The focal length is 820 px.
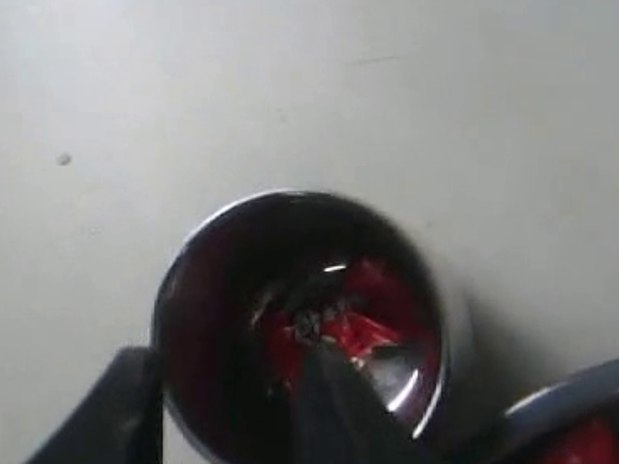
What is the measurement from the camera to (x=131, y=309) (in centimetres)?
27.4

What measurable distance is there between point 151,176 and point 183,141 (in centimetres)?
1.6

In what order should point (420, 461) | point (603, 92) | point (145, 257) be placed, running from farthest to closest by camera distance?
point (145, 257)
point (603, 92)
point (420, 461)

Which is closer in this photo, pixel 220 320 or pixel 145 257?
pixel 220 320

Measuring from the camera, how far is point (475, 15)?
0.860 feet

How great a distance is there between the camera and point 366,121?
26.5 cm

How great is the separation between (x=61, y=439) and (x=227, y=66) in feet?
0.675

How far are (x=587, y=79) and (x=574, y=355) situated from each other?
0.265 ft

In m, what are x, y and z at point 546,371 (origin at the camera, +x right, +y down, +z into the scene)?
(0.066, 0.039, 0.245)

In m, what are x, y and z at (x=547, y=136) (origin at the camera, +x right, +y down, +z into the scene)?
(0.070, -0.029, 0.253)

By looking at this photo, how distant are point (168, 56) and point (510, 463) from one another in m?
0.169

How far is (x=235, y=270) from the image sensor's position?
21.1 cm

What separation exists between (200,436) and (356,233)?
0.064 meters

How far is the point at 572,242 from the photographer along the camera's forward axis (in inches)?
9.75

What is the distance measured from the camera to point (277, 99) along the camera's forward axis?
27.3 cm

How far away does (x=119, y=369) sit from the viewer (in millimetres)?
106

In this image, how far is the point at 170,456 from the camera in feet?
0.863

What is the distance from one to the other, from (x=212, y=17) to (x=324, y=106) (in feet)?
0.173

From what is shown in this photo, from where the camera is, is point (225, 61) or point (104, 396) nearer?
point (104, 396)

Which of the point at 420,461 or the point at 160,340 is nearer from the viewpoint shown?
the point at 420,461

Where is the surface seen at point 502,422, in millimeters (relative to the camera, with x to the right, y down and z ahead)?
(46, 46, 209)

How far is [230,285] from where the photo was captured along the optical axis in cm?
21.3

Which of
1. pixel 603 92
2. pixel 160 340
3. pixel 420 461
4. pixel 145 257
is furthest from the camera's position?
pixel 145 257
